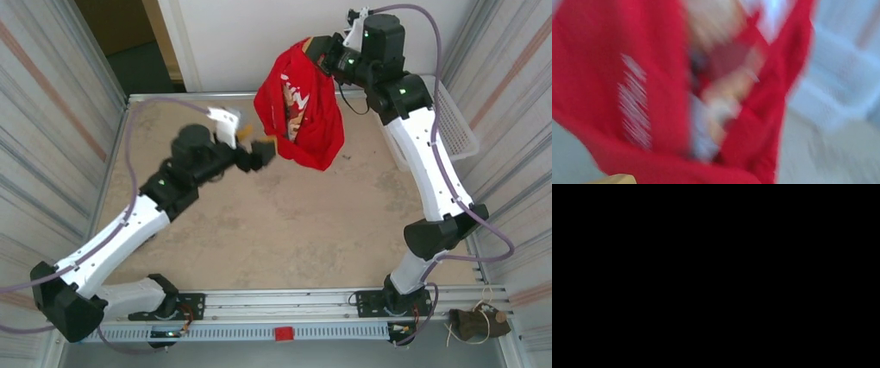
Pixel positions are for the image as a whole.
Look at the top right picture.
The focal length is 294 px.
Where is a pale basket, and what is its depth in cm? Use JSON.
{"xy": [843, 88], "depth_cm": 76.8}
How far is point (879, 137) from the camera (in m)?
0.670
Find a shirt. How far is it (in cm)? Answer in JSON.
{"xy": [656, 49], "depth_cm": 18.6}
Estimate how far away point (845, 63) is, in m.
0.767
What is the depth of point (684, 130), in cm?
22.1
